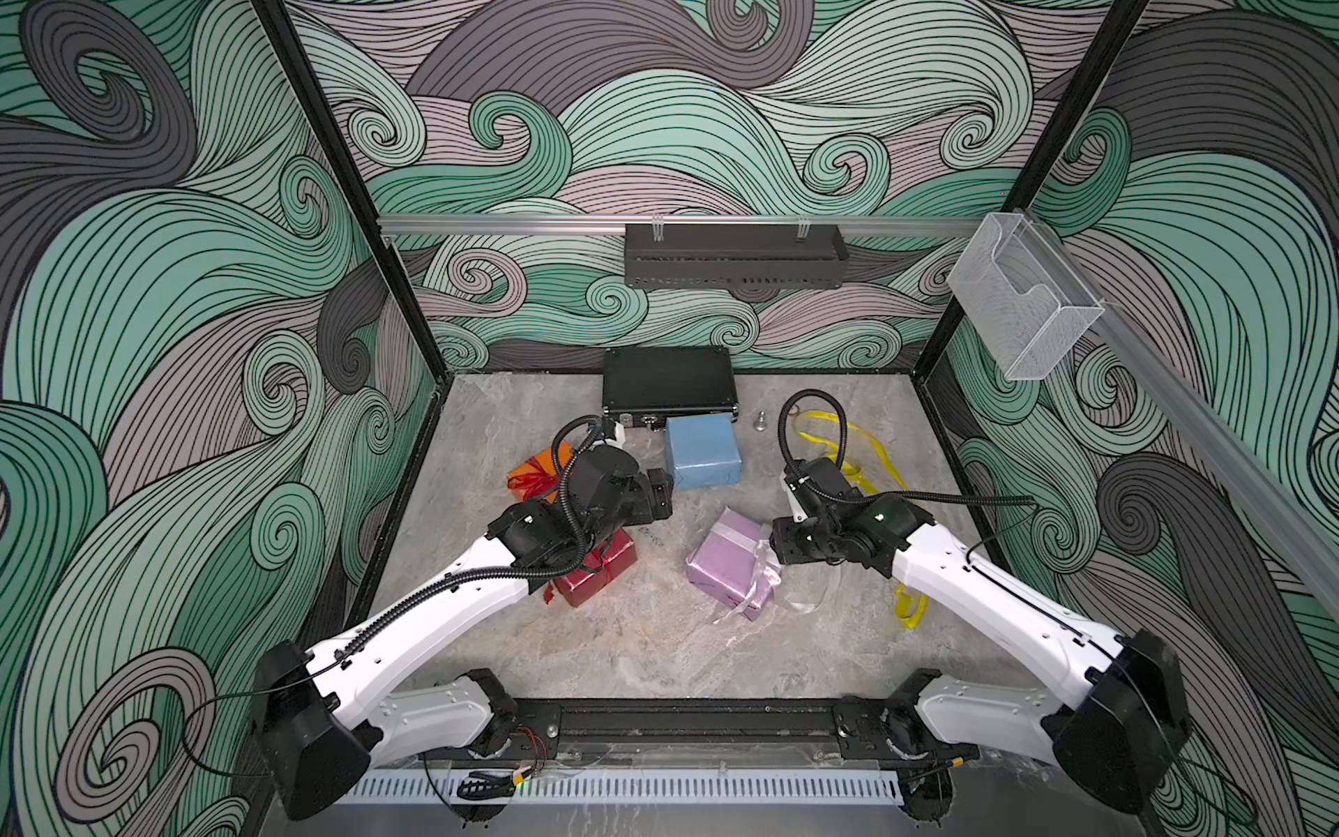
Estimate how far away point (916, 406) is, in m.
1.166
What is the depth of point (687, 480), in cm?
98.5
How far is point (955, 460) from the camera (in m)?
1.135
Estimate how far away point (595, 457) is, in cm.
55.1
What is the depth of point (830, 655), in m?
0.823
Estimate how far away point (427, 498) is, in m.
1.009
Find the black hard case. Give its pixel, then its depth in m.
(643, 385), 1.162 m
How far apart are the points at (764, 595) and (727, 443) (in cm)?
30.9
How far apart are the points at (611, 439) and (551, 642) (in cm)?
40.1
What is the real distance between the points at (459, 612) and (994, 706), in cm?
56.1
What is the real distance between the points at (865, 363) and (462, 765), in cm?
115.4
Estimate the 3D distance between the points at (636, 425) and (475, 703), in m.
0.608
